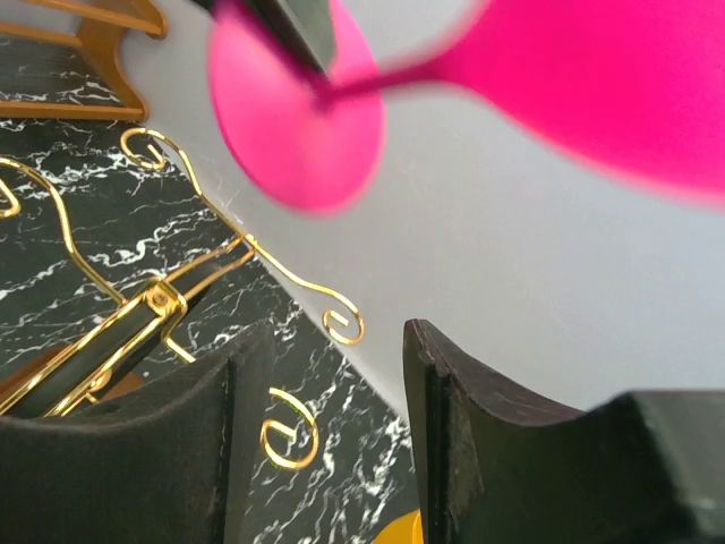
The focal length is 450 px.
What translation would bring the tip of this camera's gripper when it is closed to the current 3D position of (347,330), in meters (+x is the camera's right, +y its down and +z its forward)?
(-0.019, 0.076, 0.615)

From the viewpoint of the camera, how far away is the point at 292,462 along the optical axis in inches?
22.58

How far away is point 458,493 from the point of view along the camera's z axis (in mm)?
77

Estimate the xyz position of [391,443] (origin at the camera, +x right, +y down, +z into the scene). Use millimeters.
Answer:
(45, 269, 714)

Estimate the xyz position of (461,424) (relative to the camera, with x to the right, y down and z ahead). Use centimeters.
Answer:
(1.6, 2.5, 7.4)

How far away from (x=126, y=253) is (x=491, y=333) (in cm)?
53.1

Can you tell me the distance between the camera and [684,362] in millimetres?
591

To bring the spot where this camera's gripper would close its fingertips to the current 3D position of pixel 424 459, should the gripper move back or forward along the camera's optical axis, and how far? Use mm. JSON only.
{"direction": "back", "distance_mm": 41}

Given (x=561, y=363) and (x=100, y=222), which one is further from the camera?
(x=561, y=363)

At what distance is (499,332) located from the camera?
2.219ft

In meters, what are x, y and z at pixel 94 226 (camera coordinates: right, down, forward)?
(-0.351, -0.065, 0.577)

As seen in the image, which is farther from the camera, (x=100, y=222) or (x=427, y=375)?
(x=100, y=222)

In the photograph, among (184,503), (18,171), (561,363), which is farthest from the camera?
(561,363)

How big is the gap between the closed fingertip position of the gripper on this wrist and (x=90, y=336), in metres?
0.131

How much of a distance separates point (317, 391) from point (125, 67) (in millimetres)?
631

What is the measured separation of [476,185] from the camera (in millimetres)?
617

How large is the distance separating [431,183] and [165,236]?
392 mm

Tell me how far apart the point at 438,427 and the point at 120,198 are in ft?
2.182

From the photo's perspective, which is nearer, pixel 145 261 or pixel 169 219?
pixel 145 261

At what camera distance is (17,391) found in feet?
0.615

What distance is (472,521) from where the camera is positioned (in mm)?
74

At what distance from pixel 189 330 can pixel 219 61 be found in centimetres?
52.0

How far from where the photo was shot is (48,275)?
1.636 ft

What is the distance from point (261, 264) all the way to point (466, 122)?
0.394 meters

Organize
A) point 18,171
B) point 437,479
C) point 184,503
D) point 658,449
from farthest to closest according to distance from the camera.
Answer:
point 18,171, point 437,479, point 184,503, point 658,449

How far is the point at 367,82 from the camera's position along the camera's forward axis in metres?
0.125

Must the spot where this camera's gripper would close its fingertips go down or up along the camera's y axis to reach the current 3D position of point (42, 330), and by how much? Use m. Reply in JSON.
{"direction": "down", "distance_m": 0.040}
